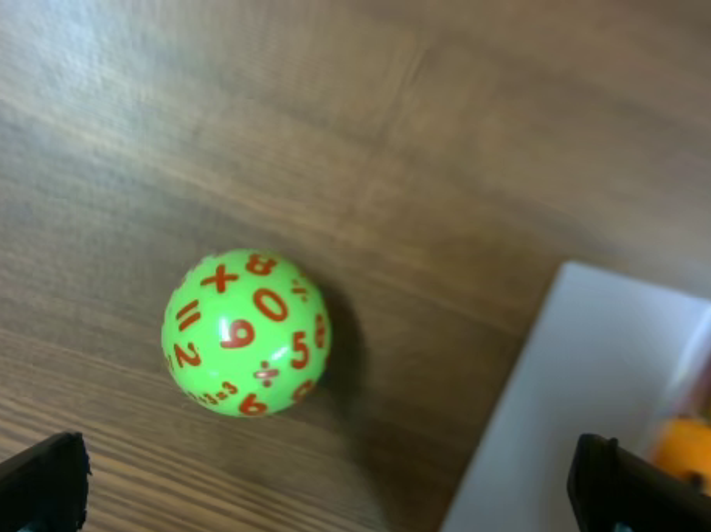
Quick check: fingertips to the green ball at (246, 328), along the approach axis, how far, in centimetres? Reply in plain English.
Answer:
Approximately 7.8cm.
Tell me the sideways offset of the green ball at (246, 328) relative to the end effector. I need it in centimetres. Reply in plain English.
Answer:
Roughly 2.9cm to the left.
